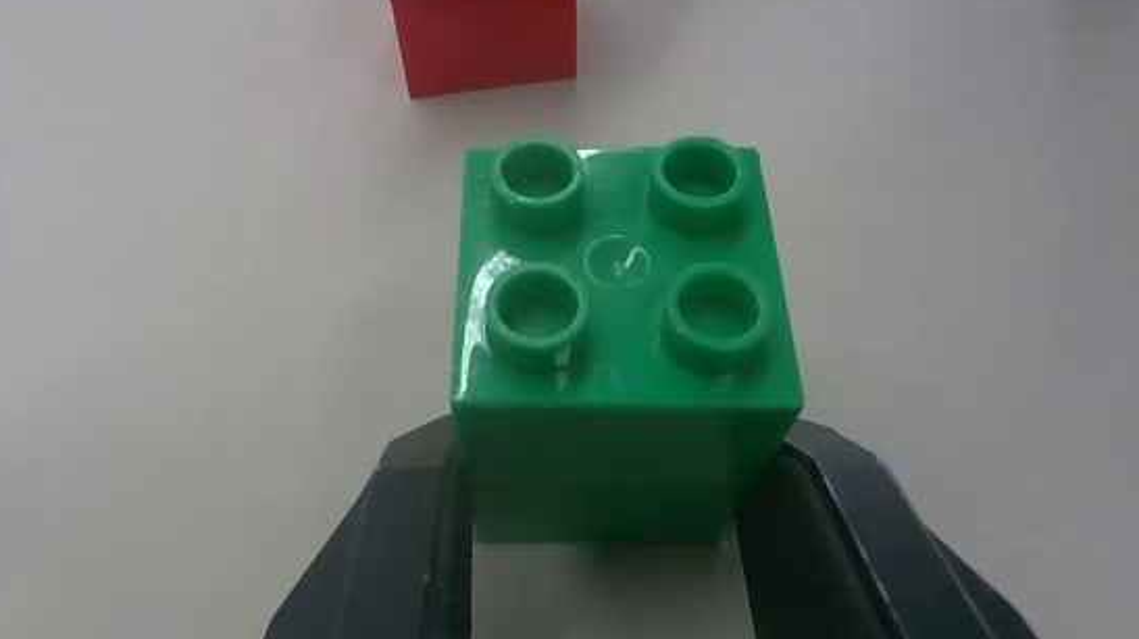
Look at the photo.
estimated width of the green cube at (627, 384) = 3.2 cm
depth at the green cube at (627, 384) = 7.5 cm
